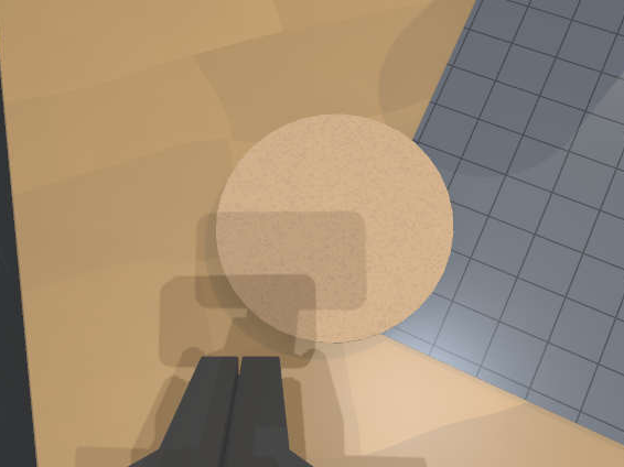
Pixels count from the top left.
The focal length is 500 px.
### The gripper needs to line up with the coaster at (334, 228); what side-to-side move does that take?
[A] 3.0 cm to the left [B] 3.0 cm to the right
B

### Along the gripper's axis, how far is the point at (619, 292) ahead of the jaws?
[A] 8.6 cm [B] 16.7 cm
A

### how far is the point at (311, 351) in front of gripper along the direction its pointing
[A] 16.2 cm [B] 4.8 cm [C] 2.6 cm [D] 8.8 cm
D

